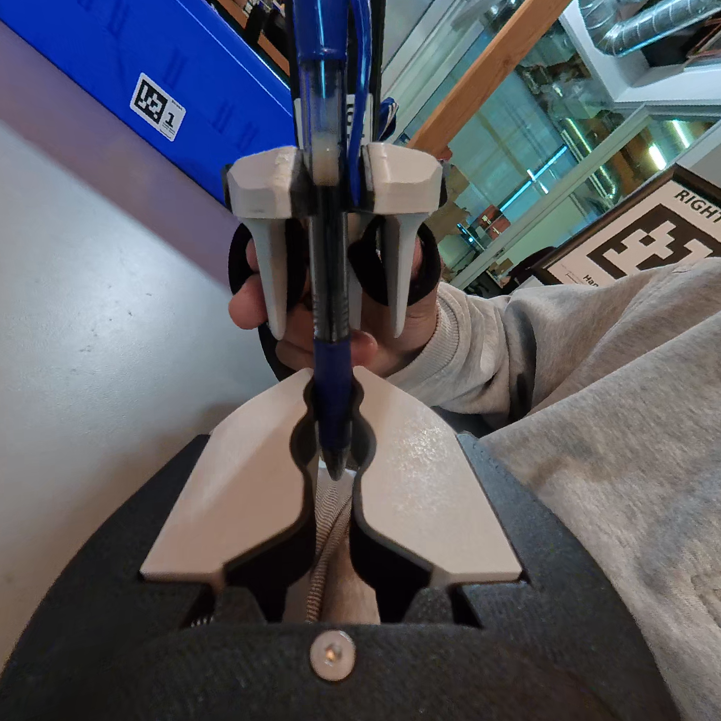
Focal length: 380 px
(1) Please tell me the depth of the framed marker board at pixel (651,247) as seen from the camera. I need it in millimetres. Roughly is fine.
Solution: The z-distance from the camera to the framed marker board at pixel (651,247) is 757 millimeters.
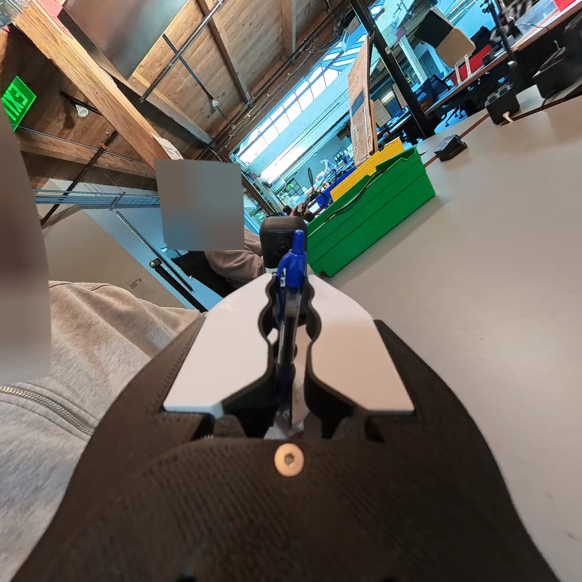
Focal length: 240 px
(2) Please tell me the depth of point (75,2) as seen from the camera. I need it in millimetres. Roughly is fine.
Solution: The z-distance from the camera to point (75,2) is 1647 millimeters.
